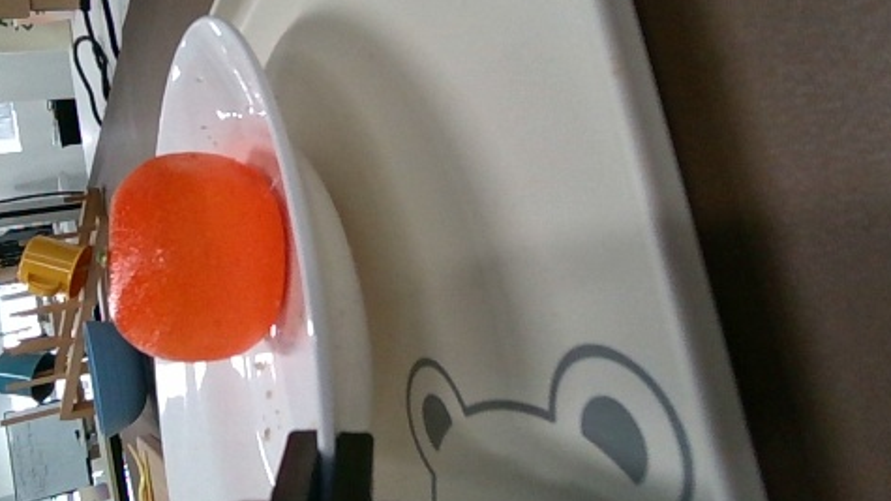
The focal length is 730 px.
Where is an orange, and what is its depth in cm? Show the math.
Position in the image: (199, 261)
Opposite edges: (197, 154), (197, 359)
Size in the image = 359 - 154 = 205 px
True size ~ 6.4 cm
Distance = focal length * true size / size in the image = 730 * 6.4 / 205 = 22.8 cm
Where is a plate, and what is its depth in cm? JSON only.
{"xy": [229, 411], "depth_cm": 29.3}
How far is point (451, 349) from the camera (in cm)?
18.4
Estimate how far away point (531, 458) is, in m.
0.158
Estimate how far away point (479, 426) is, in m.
0.176
